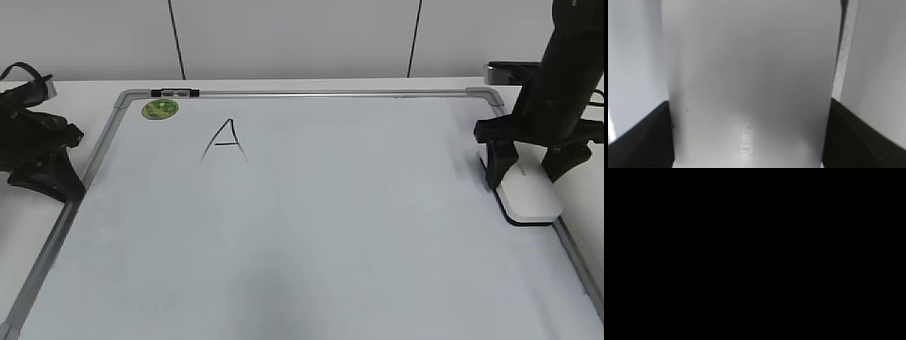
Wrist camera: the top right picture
Q1. Needed: the hand-frame displacement taking the fingertips to the eraser at pixel (748, 48). Tell me briefly.
A1. 0 mm right, 39 mm up and 14 mm back in the gripper frame.

